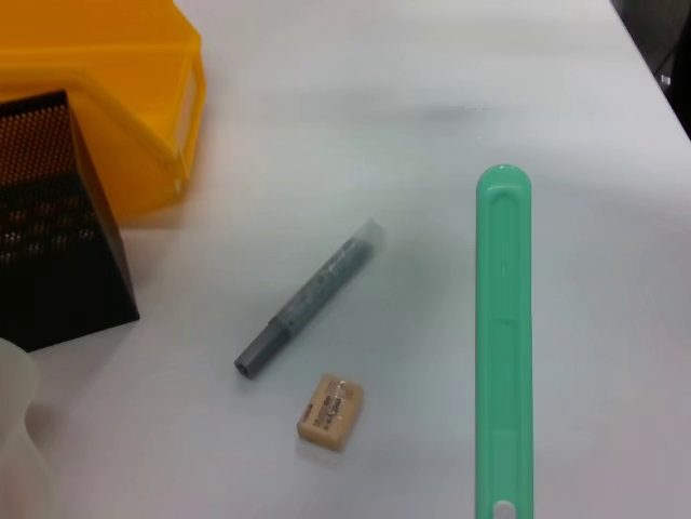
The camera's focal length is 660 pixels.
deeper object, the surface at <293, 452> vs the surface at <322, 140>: the surface at <322, 140>
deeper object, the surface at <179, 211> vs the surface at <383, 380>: the surface at <179, 211>
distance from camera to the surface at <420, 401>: 0.333 meters
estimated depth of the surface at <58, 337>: 0.361 meters
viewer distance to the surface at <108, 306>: 0.358 meters
